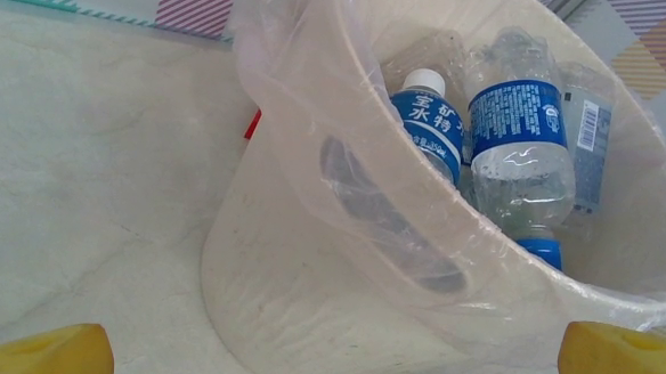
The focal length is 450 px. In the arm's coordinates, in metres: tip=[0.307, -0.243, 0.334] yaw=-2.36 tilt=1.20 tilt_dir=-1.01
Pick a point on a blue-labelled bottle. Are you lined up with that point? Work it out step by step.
Blue-labelled bottle: at (521, 160)
Where the gripper would land if lowered vertically: below the picture
Gap right in the picture ≈ 0.140 m
Gap up in the picture ≈ 0.137 m
Picture right, in the arm's axes = (cos(yaw), sin(yaw)) = (cos(-2.36), sin(-2.36)) = (-0.710, -0.704)
Picture up, in the arm's axes = (-sin(yaw), cos(yaw)) = (0.704, -0.710)
Move = gap right · picture right + gap up · picture up = 0.140 · (-0.710, -0.704) + 0.137 · (0.704, -0.710) = (-0.003, -0.196) m
New position = tip + move = (0.307, -0.243) + (-0.003, -0.196) = (0.304, -0.439) m
Length of the move = √((-0.003)² + (-0.196)²) = 0.196 m
Lined up (within 0.02 m)? 0.196 ≥ 0.02, so no
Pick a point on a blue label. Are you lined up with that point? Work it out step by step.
Blue label: at (513, 112)
Where the gripper would land if lowered vertically: below the picture
Gap right in the picture ≈ 0.134 m
Gap up in the picture ≈ 0.163 m
Picture right, in the arm's axes = (cos(yaw), sin(yaw)) = (cos(-2.36), sin(-2.36)) = (-0.710, -0.704)
Picture up, in the arm's axes = (-sin(yaw), cos(yaw)) = (0.704, -0.710)
Move = gap right · picture right + gap up · picture up = 0.134 · (-0.710, -0.704) + 0.163 · (0.704, -0.710) = (0.020, -0.210) m
New position = tip + move = (0.307, -0.243) + (0.020, -0.210) = (0.327, -0.453) m
Length of the move = √(0.020² + (-0.210)²) = 0.211 m
Lined up (within 0.02 m)? 0.211 ≥ 0.02, so no
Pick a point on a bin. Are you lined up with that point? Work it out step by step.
Bin: at (435, 257)
Where the gripper would land if lowered vertically: below the picture
Gap right in the picture ≈ 0.066 m
Gap up in the picture ≈ 0.057 m
Picture right, in the arm's axes = (cos(yaw), sin(yaw)) = (cos(-2.36), sin(-2.36)) = (-0.710, -0.704)
Picture up, in the arm's axes = (-sin(yaw), cos(yaw)) = (0.704, -0.710)
Move = gap right · picture right + gap up · picture up = 0.066 · (-0.710, -0.704) + 0.057 · (0.704, -0.710) = (-0.007, -0.087) m
New position = tip + move = (0.307, -0.243) + (-0.007, -0.087) = (0.300, -0.330) m
Length of the move = √((-0.007)² + (-0.087)²) = 0.087 m
Lined up (within 0.02 m)? 0.087 ≥ 0.02, so no
